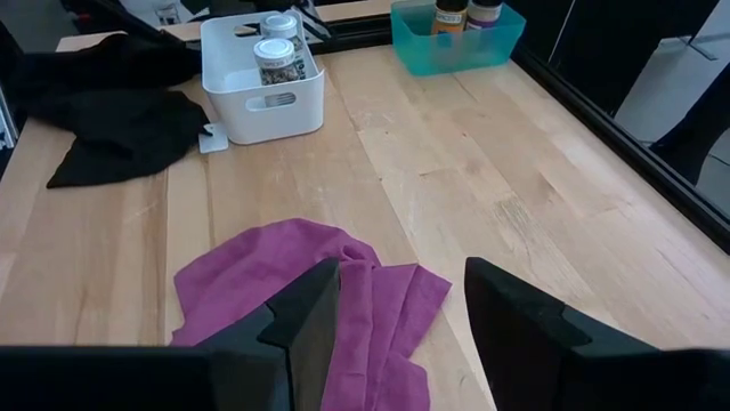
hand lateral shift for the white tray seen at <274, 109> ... left by 12.3cm
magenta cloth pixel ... <260, 265>
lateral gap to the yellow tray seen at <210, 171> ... can't see any yellow tray
